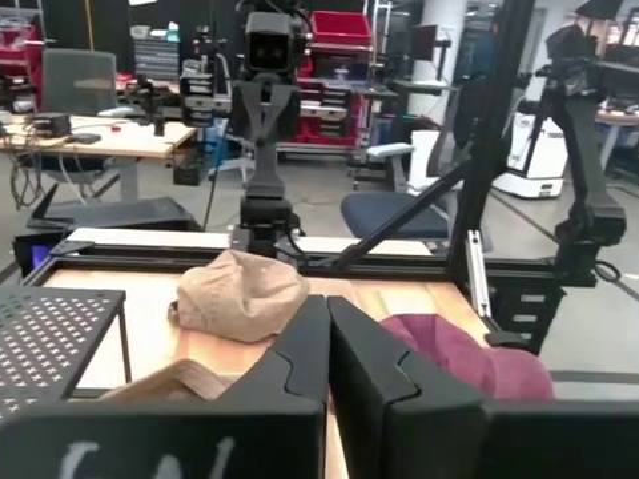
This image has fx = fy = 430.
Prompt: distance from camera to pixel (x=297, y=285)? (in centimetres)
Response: 66.2 centimetres

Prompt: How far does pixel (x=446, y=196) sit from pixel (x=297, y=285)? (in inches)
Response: 13.8 inches

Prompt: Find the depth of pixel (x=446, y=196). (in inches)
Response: 32.4 inches

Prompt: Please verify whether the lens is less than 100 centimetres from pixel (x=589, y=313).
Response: no

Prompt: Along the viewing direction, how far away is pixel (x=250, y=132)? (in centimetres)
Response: 42.2 centimetres

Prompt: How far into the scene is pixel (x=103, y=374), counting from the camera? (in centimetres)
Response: 51.6 centimetres

